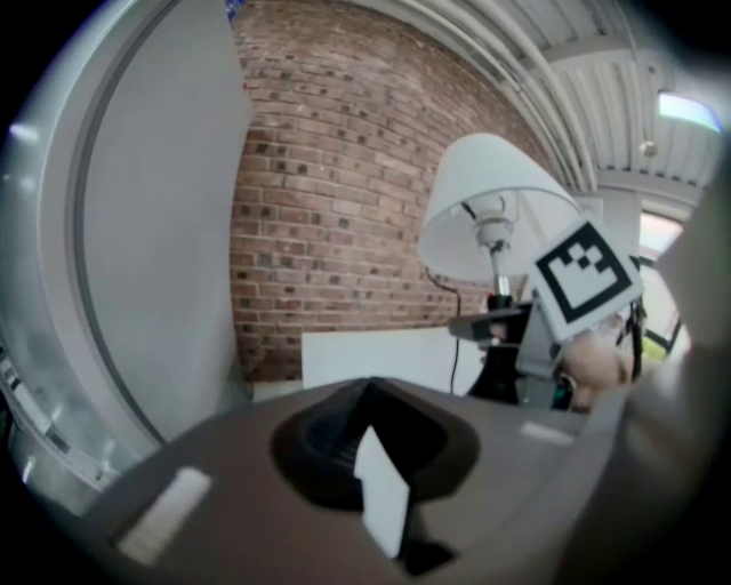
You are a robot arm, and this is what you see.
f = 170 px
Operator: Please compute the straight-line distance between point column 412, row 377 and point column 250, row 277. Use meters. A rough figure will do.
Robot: I'd say 0.66m.
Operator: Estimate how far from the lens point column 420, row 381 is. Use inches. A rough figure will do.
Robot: Estimated at 18in.
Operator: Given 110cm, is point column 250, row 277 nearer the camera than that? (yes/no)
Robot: Yes.
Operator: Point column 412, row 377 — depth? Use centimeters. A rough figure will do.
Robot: It's 46cm away.
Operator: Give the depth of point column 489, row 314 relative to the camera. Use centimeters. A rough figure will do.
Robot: It's 14cm away.
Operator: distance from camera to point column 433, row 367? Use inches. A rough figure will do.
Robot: Roughly 20in.
